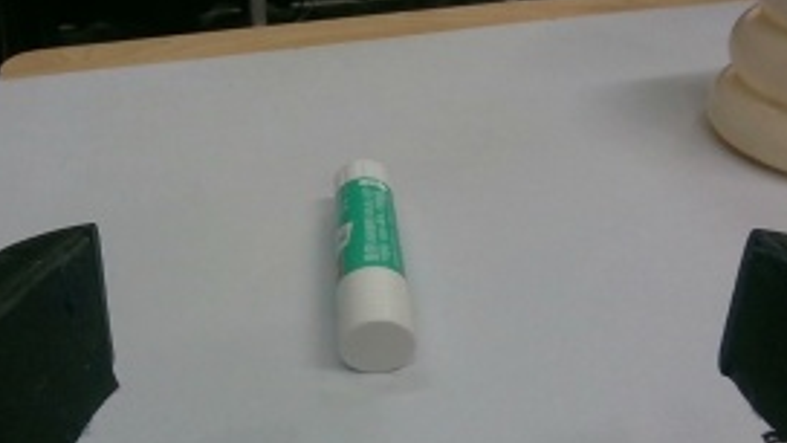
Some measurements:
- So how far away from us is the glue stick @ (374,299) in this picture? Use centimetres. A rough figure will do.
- 21 cm
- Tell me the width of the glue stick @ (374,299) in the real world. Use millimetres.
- 21 mm
